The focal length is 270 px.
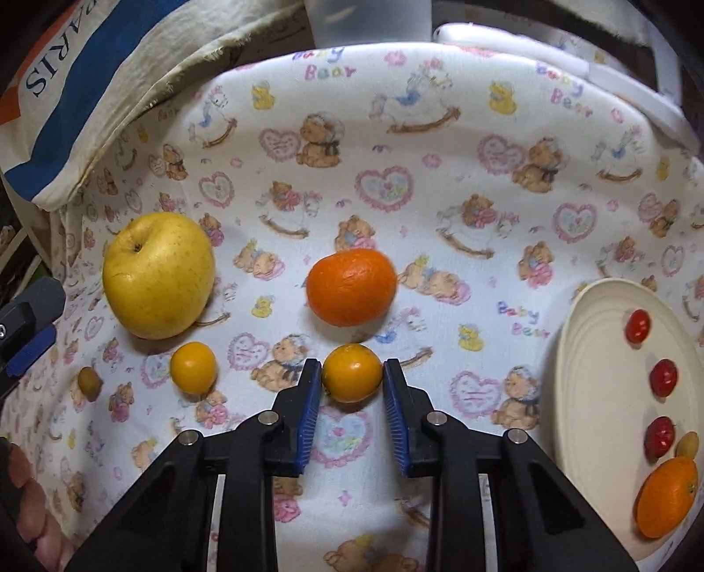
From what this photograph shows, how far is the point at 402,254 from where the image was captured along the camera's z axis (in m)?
0.182

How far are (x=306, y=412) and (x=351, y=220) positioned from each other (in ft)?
0.440

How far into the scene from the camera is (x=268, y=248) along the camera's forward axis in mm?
204

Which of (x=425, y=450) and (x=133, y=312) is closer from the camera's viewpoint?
(x=425, y=450)

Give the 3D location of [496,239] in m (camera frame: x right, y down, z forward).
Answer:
(0.097, -0.039, 0.161)

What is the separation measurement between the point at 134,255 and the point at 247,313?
0.286ft

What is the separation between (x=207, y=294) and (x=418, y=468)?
16.3 cm

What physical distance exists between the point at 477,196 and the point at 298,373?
0.148 meters

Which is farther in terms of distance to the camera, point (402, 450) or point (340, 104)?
point (340, 104)

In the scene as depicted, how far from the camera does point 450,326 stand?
5.99 inches

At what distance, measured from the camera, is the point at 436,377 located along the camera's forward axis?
133 mm

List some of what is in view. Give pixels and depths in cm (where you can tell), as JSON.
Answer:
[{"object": "mandarin", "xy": [667, 497]}, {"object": "tiny brown fruit", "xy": [90, 383]}, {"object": "cream plate", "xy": [585, 374]}, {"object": "small brownish fruit", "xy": [687, 445]}, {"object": "big yellow apple", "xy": [159, 275], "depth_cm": 12.4}, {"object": "small yellow-orange fruit", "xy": [352, 373], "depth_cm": 11.4}]

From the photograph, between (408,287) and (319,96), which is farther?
(408,287)

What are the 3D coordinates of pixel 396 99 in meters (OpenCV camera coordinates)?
(0.023, -0.102, 0.111)

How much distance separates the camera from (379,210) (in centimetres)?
17.2

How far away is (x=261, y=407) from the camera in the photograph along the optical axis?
0.427 ft

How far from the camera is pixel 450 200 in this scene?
0.498 ft

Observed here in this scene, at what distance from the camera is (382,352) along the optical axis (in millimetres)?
146
